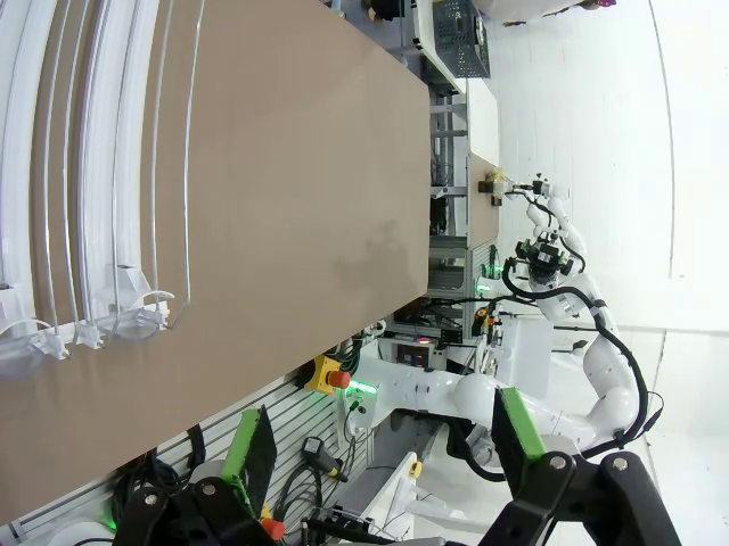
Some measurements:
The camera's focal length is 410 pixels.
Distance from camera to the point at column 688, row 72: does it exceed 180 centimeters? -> Yes
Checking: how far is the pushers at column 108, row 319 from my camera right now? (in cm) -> Roughly 31.2 centimeters from the viewpoint.
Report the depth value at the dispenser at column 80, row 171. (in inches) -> The dispenser at column 80, row 171 sits about 10.9 inches away.
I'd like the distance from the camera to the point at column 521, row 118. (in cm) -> Estimated at 385.5 centimeters.
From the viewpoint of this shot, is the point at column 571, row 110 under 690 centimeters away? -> Yes
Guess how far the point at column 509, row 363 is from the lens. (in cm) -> It's about 270.7 centimeters away.
